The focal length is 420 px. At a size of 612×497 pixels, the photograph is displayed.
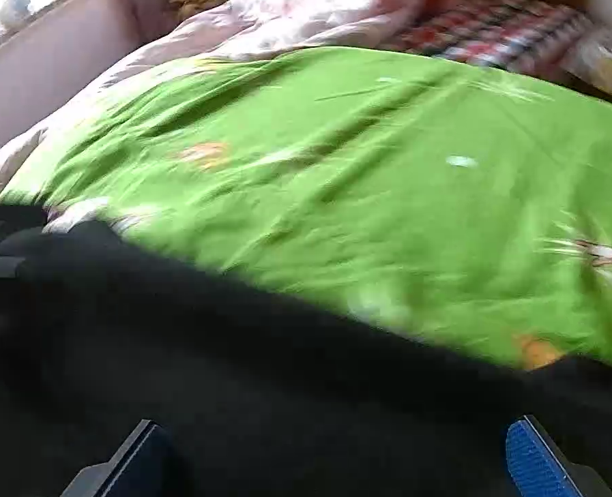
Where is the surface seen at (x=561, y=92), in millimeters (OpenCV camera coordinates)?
(206, -138, 287)

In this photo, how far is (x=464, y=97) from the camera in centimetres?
30.8

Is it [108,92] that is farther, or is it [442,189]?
[108,92]

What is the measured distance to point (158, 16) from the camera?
71.96 inches

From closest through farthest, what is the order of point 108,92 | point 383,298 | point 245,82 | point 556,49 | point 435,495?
point 435,495
point 383,298
point 245,82
point 108,92
point 556,49

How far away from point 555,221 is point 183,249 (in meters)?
0.212

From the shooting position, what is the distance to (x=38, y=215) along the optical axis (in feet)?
0.709

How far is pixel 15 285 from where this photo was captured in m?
0.144

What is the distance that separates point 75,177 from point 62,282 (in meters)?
0.295

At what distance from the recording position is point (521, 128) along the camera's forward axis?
260mm

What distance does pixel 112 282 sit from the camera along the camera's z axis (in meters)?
0.146

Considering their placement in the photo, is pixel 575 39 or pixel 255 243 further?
pixel 575 39

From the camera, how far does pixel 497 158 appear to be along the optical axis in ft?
0.790

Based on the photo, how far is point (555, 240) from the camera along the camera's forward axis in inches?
7.25

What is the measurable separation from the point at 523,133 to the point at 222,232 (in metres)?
0.209

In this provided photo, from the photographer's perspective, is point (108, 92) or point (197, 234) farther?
point (108, 92)

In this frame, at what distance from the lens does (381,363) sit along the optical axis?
0.397 feet

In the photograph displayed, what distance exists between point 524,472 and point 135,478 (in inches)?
3.94

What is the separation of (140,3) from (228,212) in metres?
2.092

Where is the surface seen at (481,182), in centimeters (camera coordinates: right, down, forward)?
(10.0, -4.1, 22.8)

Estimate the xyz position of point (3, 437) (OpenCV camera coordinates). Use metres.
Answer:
(-0.113, 0.063, 0.113)

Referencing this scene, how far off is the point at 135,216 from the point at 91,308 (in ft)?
0.548

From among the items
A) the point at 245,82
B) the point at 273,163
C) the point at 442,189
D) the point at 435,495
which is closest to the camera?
the point at 435,495
